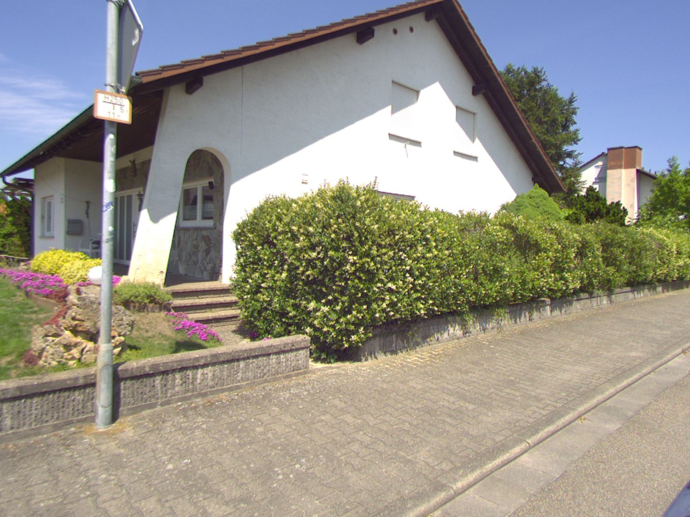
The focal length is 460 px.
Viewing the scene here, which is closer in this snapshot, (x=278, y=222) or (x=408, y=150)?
(x=278, y=222)

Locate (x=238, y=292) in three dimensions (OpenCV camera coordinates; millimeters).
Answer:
(-1593, 492, 6875)

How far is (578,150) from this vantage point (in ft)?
101

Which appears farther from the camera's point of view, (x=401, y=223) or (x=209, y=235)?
(x=209, y=235)

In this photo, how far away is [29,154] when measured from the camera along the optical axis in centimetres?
1239

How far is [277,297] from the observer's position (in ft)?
20.2

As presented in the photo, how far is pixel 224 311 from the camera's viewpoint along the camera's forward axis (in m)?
8.07

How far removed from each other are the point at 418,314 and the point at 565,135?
27.2 meters

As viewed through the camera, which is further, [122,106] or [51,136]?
[51,136]

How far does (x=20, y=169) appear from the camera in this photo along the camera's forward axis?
50.3 feet

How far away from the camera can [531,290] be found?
8.27 meters

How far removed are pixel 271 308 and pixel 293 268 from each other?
0.77m

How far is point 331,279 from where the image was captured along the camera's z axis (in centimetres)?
555

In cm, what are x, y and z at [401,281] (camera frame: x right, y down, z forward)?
(68, 26, 554)

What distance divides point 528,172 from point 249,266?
43.3 ft

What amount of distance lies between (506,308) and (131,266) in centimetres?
628

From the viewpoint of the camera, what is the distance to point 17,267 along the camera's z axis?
9.26 meters

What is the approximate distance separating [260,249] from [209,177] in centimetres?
407

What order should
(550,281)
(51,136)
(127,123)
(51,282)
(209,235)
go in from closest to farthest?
(127,123) < (51,282) < (550,281) < (209,235) < (51,136)

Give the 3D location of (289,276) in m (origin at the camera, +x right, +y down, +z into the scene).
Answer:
(-0.73, 0.23, 6.10)

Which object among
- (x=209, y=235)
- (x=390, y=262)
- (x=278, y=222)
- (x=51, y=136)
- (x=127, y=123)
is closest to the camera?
(x=127, y=123)

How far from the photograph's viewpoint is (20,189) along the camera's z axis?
54.9ft

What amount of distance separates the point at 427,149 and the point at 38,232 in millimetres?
14025
